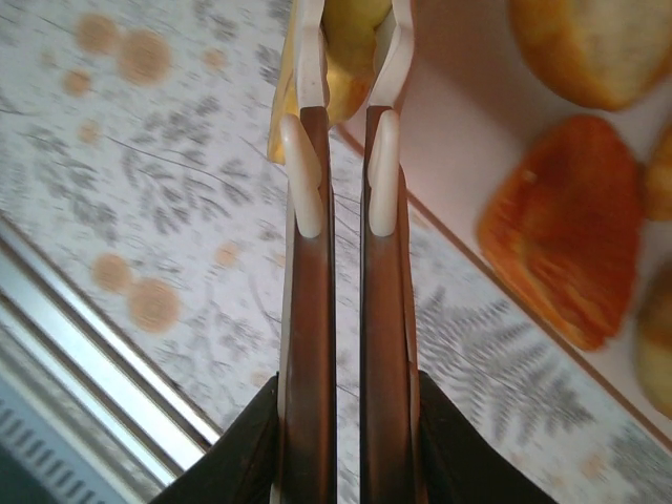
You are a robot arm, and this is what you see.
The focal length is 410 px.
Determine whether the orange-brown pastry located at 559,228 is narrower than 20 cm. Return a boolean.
True

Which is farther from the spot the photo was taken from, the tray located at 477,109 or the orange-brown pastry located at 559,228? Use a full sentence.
Given the tray located at 477,109 and the orange-brown pastry located at 559,228, the farther one from the lens is the tray.

